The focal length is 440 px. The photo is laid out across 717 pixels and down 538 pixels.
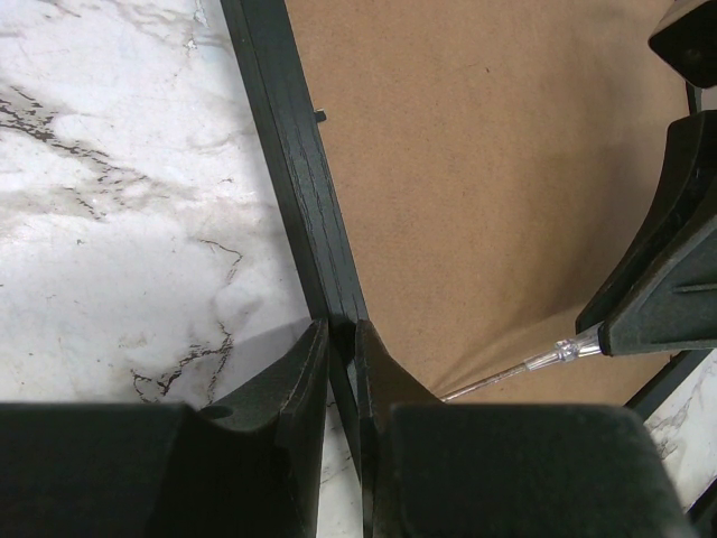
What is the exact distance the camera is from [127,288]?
127 mm

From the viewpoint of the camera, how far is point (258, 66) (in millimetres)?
133

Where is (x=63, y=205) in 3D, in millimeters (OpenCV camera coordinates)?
(-82, -19, 118)

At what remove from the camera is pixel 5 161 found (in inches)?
4.40

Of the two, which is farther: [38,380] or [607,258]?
[607,258]

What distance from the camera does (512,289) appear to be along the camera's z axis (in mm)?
205

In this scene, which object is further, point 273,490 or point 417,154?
point 417,154

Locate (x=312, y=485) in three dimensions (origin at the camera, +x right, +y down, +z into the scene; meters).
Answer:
(-0.012, 0.051, 0.106)

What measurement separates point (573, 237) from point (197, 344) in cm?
19.4

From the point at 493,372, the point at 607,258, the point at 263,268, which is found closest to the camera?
the point at 263,268

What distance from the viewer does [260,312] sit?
149mm

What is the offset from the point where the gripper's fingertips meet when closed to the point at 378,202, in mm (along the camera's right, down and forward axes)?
(13, -46, 15)

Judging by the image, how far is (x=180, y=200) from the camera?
5.32 inches

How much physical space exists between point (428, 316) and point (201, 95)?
0.114 m

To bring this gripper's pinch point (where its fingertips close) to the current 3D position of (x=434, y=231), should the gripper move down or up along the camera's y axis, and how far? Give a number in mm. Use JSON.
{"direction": "up", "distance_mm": 36}

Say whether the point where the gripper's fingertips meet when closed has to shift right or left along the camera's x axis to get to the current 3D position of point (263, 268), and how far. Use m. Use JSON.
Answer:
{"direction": "left", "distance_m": 0.027}

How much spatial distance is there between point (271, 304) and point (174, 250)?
0.036 meters

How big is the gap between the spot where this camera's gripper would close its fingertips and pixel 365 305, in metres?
0.012

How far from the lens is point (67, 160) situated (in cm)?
11.9

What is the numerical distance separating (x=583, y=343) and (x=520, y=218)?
64mm

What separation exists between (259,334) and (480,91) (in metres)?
0.141

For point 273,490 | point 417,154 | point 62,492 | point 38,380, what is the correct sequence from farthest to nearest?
point 417,154 > point 38,380 > point 273,490 > point 62,492

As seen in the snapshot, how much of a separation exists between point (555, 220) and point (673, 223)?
51mm

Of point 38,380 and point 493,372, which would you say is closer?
point 38,380

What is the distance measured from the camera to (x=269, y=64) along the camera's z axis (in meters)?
0.135

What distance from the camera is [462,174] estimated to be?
187 millimetres

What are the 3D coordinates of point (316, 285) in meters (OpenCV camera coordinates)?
(-0.015, 0.004, 0.146)
